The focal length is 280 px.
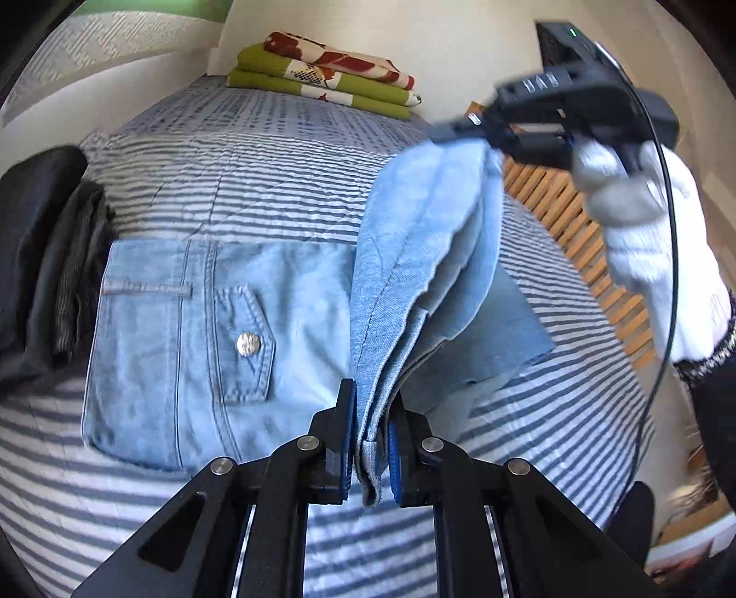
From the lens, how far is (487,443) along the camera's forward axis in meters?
0.250

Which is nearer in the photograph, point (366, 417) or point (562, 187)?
point (366, 417)

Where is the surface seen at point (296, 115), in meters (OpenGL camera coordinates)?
(-0.231, 0.607, -0.693)

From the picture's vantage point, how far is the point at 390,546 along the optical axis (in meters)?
0.165

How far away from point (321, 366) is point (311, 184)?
344 millimetres

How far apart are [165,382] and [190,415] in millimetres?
36

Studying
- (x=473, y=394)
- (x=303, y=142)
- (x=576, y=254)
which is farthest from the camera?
(x=576, y=254)

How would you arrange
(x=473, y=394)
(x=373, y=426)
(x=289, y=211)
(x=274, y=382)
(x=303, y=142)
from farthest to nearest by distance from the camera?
(x=303, y=142), (x=289, y=211), (x=473, y=394), (x=274, y=382), (x=373, y=426)

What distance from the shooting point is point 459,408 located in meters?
0.256

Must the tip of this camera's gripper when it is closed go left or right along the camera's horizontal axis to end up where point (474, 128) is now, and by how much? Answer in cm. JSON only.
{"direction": "right", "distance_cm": 6.5}

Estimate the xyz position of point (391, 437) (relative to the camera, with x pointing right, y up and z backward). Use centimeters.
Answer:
(0.6, -3.7, -7.8)

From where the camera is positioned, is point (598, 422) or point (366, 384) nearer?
point (366, 384)

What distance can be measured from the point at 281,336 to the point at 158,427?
127mm

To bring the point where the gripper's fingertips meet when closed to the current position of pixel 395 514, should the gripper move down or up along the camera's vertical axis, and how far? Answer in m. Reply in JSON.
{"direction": "down", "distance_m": 0.127}

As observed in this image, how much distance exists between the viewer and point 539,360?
0.363 m

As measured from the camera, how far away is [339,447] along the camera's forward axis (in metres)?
0.070

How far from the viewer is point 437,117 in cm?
129.0

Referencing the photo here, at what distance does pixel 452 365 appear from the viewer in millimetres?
283

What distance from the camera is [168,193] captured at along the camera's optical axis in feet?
0.987

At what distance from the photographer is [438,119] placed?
1.296 metres

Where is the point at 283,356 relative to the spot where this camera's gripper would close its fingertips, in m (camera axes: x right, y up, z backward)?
(-0.071, -0.001, -0.088)

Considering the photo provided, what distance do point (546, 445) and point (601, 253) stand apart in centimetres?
75.4

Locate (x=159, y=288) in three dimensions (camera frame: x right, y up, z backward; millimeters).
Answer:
(-178, 20, -188)

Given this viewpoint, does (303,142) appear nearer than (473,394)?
No

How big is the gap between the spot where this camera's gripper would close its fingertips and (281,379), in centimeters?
10.4

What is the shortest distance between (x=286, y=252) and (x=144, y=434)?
0.213 meters
